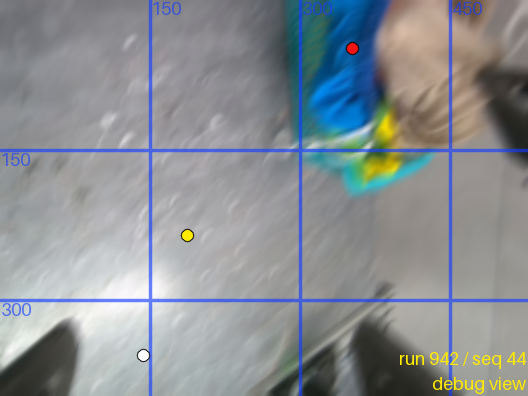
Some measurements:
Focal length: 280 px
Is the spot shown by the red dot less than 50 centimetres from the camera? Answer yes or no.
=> Yes.
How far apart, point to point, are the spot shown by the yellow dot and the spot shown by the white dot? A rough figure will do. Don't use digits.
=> Thirteen centimetres.
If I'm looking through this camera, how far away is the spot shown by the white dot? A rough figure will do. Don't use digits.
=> Thirty-one centimetres.
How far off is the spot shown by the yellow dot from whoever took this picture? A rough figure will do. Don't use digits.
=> Thirty-three centimetres.
